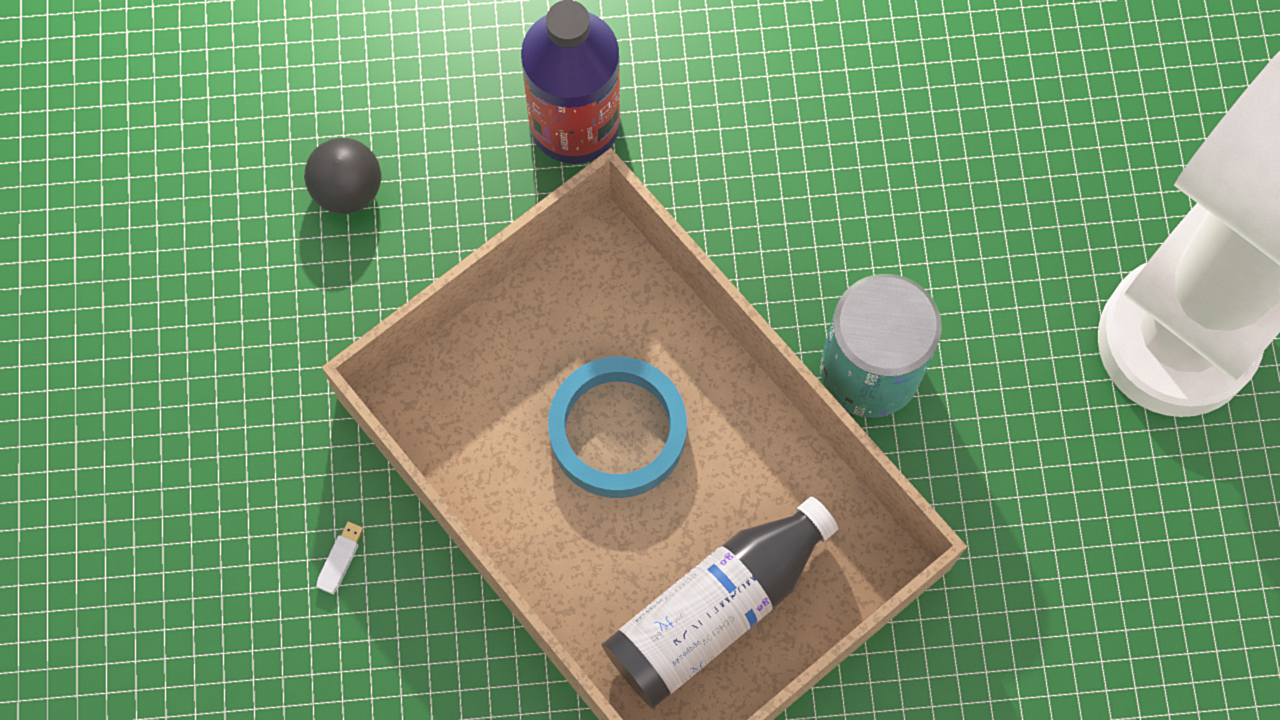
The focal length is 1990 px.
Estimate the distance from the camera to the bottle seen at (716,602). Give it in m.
1.3 meters
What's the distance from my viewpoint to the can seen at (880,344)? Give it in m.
1.4 meters
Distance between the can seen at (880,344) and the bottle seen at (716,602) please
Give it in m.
0.2 meters
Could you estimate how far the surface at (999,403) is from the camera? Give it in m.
1.5 meters
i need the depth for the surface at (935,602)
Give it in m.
1.4 meters
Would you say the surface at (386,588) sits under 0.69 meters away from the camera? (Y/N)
N
